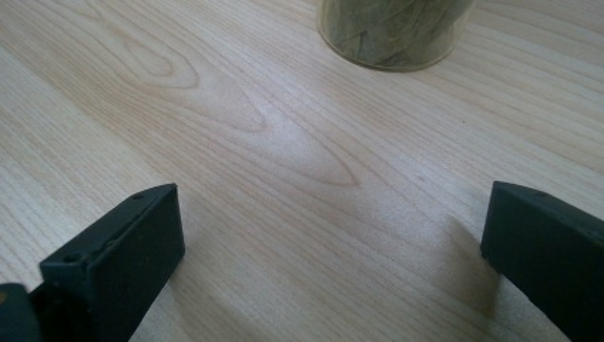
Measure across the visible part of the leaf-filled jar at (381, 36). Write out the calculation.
Physical size ≈ 5.4 cm
Endpoints: (322, 36), (455, 36)
Size in the image = 455 - 322 = 133 px
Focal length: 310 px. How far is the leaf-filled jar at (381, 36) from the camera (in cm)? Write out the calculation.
Distance = focal length × physical size / size in the image = 310 × 5.4 / 133 = 12.6 cm
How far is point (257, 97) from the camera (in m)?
0.123
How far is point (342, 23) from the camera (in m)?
0.121
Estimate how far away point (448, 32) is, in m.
0.119
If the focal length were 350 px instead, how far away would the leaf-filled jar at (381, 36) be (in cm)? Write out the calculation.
Distance = focal length × physical size / size in the image = 350 × 5.4 / 133 = 14.2 cm
